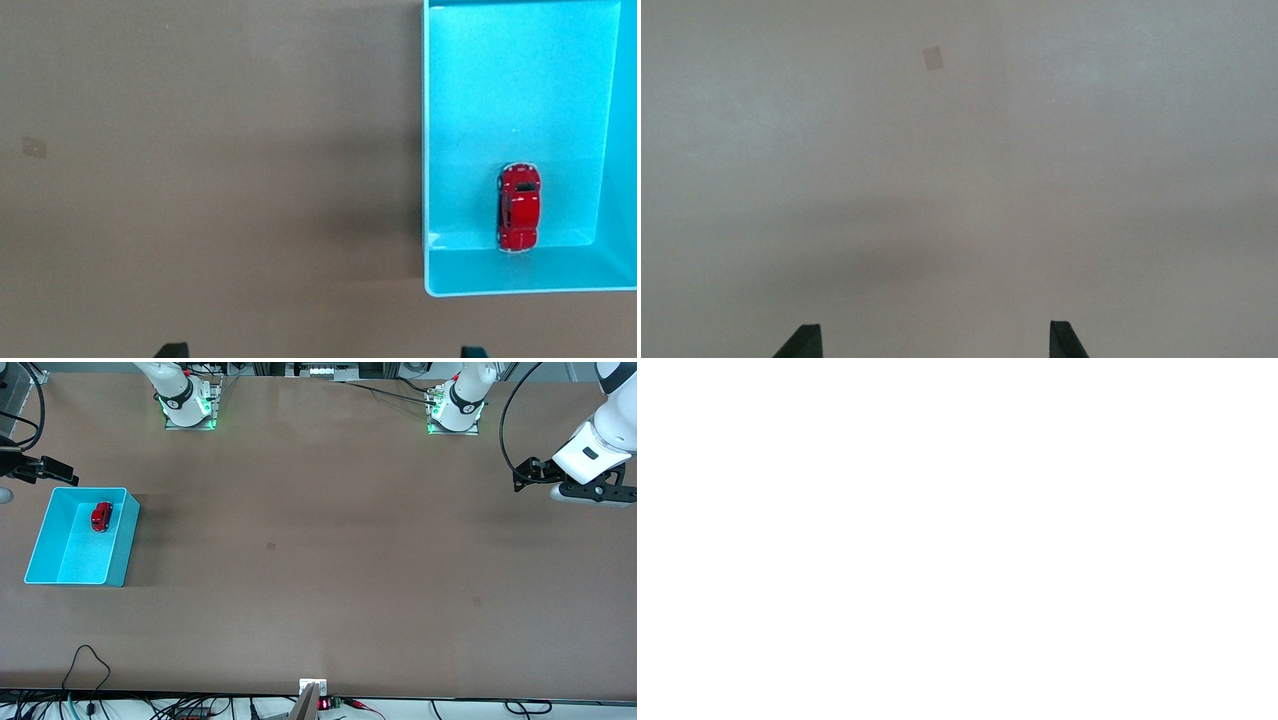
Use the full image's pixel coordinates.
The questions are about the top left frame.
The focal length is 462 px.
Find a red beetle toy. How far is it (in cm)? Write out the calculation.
Position in the image: (519, 204)
Edges: (517, 251), (520, 163)
Span in pixels = sqrt((520 - 517)^2 + (251 - 163)^2) = 88 px
Real span: about 10.7 cm
Distance = focal length * real span / span in pixels = 462 * 10.7 / 88 = 56.2 cm
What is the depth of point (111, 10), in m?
0.52
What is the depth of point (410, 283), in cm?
60.4
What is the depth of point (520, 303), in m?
0.61
